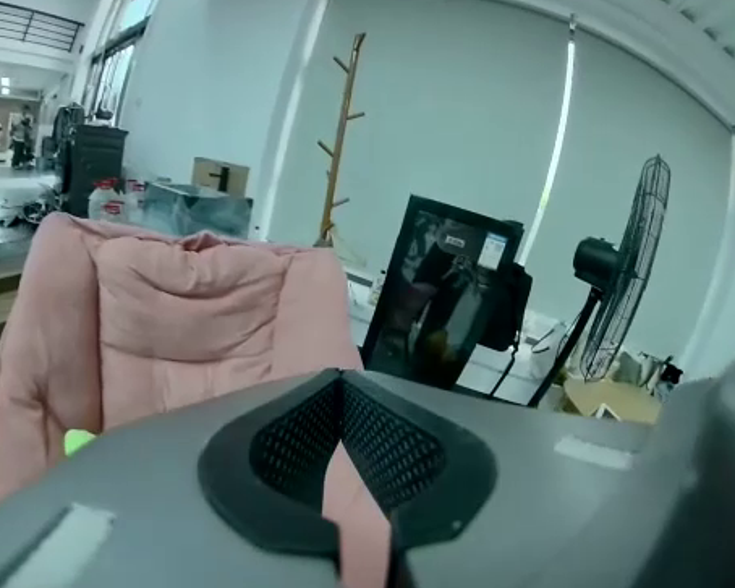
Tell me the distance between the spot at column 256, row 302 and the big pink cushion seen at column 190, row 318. 5.1 inches
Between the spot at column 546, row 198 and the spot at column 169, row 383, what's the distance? 70.7 inches
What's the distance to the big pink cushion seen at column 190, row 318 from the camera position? 14.8 inches
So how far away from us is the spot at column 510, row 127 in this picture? 44.3 inches
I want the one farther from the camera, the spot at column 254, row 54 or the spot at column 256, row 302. the spot at column 254, row 54
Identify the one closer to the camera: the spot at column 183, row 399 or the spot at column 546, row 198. the spot at column 183, row 399
